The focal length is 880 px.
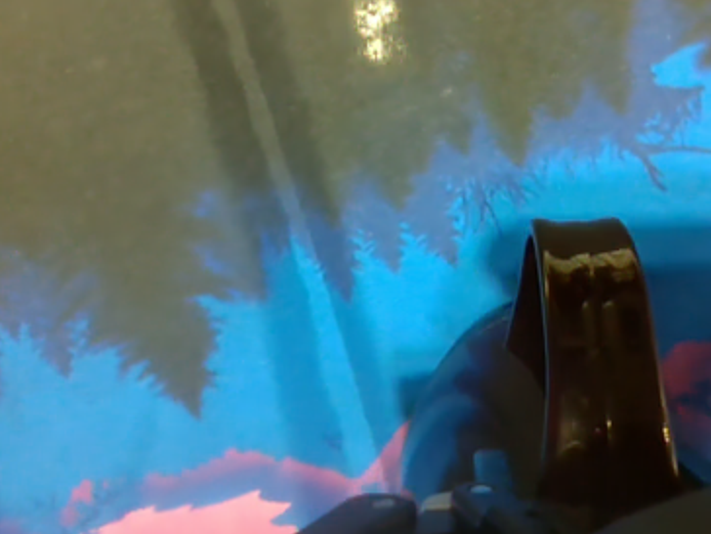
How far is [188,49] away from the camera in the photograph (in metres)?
0.363

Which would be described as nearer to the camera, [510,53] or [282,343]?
[510,53]

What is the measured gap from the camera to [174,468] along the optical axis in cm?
39.7

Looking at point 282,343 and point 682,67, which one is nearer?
point 682,67

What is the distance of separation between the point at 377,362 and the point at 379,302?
27 millimetres

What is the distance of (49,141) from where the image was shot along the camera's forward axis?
376 millimetres

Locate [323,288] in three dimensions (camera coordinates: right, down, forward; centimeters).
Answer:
(-1.4, 0.9, 37.7)

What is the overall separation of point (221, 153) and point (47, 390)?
12.8 cm

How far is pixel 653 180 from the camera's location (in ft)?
1.176

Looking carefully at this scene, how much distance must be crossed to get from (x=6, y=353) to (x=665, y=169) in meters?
0.290

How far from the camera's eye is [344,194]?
370 mm

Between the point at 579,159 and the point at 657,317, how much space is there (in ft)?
0.249

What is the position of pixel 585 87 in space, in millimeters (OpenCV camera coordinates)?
(94, -74, 355)

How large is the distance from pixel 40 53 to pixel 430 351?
7.88 inches

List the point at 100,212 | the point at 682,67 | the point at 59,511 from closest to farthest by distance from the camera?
1. the point at 682,67
2. the point at 100,212
3. the point at 59,511

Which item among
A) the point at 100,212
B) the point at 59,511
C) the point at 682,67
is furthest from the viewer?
the point at 59,511

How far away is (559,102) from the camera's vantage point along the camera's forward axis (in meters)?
0.357

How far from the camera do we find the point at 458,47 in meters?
0.356

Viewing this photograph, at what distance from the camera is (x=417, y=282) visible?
1.230 ft

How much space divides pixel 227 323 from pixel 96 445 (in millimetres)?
80

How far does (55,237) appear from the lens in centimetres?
38.3

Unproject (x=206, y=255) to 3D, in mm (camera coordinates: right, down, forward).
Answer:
(-63, -5, 379)

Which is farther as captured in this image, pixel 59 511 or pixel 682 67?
pixel 59 511
